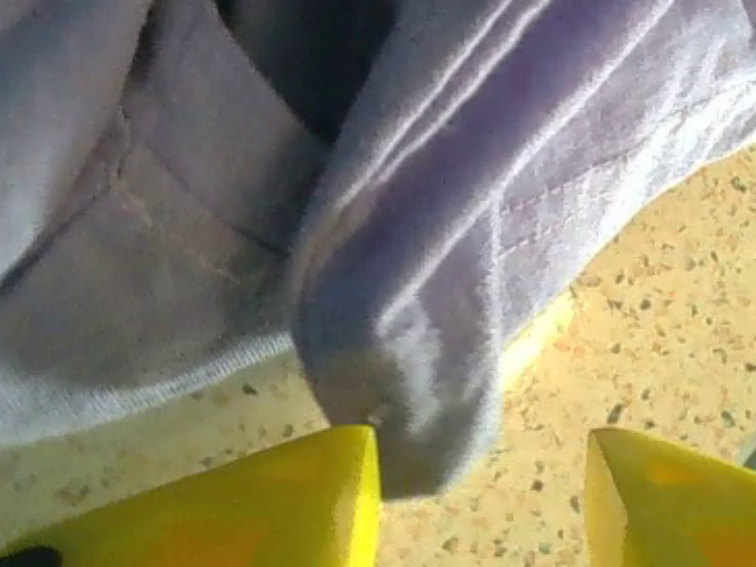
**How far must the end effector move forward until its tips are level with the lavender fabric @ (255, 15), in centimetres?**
Roughly 5 cm

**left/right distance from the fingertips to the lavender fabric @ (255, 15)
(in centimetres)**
Left 3 cm

